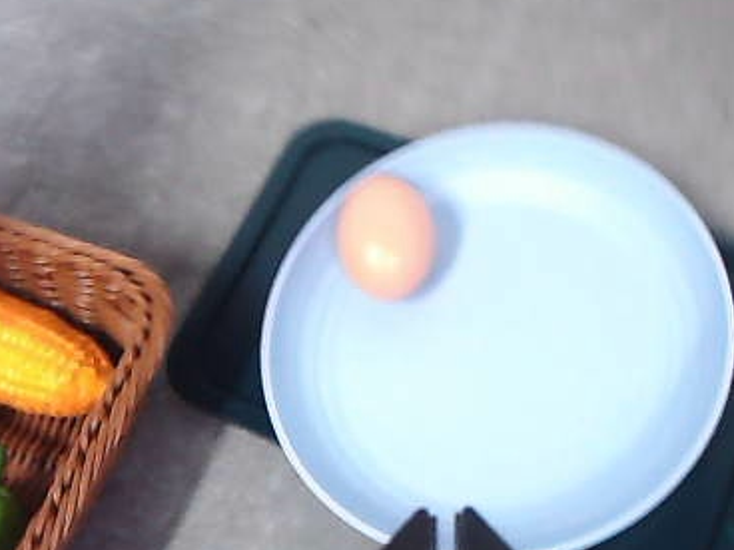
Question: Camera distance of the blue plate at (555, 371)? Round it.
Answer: The estimated depth of the blue plate at (555, 371) from the camera is 38 cm.

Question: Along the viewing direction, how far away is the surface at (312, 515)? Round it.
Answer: Seen from the camera, the surface at (312, 515) lies at a depth of 39 cm.

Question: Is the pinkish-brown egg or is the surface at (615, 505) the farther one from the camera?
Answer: Of the pinkish-brown egg and the surface at (615, 505), the one sitting further away is the pinkish-brown egg.

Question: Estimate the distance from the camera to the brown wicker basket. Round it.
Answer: The photo places the brown wicker basket at a depth of 38 cm.

